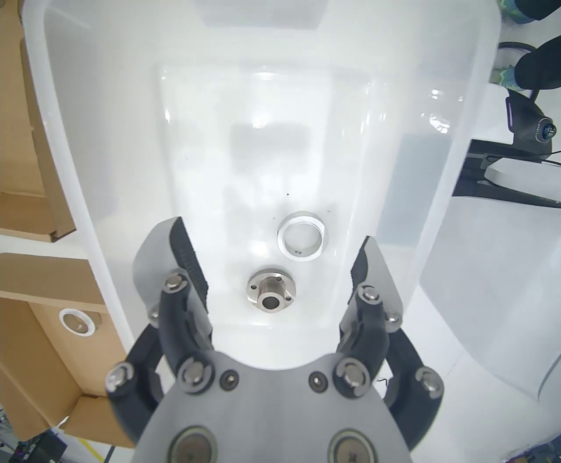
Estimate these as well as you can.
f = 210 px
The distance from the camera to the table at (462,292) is 21.8cm.
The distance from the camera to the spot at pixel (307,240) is 21.5cm.
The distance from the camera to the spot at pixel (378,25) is 14.5cm.
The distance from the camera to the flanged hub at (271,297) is 22.2cm.
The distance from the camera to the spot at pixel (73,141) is 17.9cm.
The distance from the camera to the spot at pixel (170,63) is 15.9cm.
